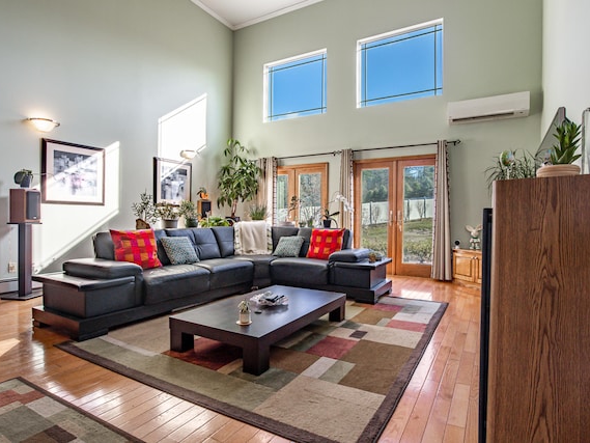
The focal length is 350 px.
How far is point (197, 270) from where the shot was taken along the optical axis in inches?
157

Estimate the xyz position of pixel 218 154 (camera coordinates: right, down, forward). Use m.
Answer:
(-1.70, -1.49, 7.86)

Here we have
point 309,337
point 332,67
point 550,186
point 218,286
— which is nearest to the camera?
point 550,186

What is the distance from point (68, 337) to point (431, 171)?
5616 mm

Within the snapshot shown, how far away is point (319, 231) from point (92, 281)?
2.89m

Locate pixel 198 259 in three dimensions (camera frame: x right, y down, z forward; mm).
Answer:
(-1256, 499, 4607)

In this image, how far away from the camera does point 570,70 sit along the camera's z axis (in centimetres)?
344

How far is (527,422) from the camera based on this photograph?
958 mm

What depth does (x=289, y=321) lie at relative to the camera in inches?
102

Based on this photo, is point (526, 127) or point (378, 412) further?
point (526, 127)

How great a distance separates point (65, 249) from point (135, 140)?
6.90ft

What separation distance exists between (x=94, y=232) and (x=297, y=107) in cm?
461

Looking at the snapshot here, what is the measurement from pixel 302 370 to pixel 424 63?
5898 mm

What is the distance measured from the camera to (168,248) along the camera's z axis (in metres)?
4.27

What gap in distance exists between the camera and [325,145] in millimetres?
7101

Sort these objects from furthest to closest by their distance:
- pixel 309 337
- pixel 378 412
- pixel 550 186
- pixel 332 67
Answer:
pixel 332 67
pixel 309 337
pixel 378 412
pixel 550 186

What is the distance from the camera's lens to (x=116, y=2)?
573cm

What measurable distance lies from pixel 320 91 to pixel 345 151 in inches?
61.7

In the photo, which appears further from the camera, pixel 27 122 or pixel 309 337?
pixel 27 122

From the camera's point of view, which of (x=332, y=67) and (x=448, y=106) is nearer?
(x=448, y=106)

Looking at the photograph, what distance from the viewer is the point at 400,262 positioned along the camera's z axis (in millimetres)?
6392

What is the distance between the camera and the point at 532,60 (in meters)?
5.35

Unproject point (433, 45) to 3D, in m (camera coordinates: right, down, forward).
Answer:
(2.42, -3.07, 6.20)
